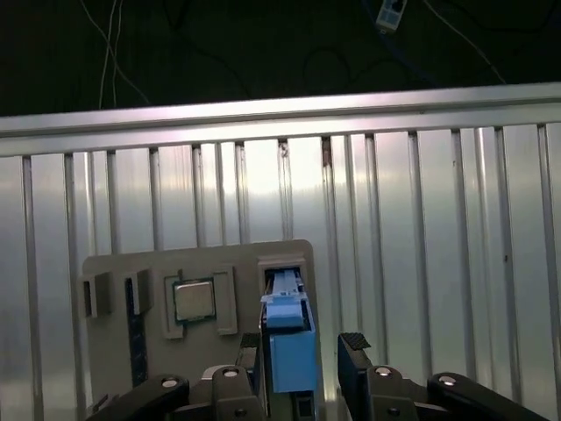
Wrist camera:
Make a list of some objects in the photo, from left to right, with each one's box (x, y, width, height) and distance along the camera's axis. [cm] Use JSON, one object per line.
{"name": "gray plastic board", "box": [78, 240, 239, 161], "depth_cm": 30.7}
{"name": "silver CPU chip", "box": [174, 282, 41, 40], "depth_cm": 29.9}
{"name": "blue plastic connector", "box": [262, 269, 55, 124], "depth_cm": 15.8}

